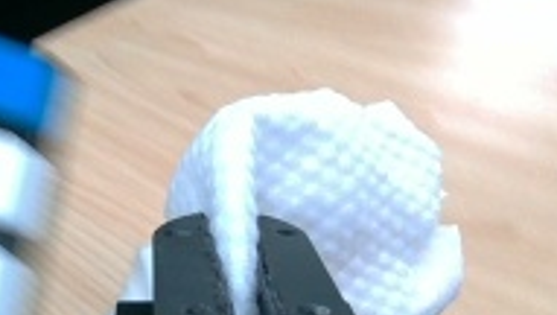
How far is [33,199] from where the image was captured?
7.5cm

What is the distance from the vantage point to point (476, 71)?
40.8 centimetres

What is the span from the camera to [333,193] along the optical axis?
0.463ft

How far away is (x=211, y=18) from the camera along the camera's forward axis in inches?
19.81

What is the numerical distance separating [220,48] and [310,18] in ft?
0.238

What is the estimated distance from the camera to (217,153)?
12.8 centimetres

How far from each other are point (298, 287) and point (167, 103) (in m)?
0.319

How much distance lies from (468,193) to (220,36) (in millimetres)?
233

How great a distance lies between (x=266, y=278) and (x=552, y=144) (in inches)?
11.01

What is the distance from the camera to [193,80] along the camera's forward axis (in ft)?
1.397

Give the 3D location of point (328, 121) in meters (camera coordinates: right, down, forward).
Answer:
(0.010, -0.008, 0.145)

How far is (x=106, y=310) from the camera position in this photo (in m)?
0.264

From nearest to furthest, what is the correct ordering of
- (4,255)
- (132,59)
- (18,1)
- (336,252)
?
1. (4,255)
2. (336,252)
3. (132,59)
4. (18,1)

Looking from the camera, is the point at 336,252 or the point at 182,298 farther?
the point at 336,252

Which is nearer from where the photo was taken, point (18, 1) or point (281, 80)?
point (281, 80)

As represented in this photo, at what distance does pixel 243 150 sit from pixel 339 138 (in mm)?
26

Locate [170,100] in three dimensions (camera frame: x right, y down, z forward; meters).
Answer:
(-0.070, -0.036, 0.407)

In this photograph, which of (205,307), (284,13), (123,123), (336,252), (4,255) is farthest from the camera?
(284,13)

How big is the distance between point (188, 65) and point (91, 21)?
126 millimetres

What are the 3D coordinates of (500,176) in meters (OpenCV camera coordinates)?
(0.104, 0.010, 0.327)

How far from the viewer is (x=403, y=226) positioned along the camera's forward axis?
14.9 centimetres

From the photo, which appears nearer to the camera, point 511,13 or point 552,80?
point 552,80

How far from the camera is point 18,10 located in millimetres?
1096
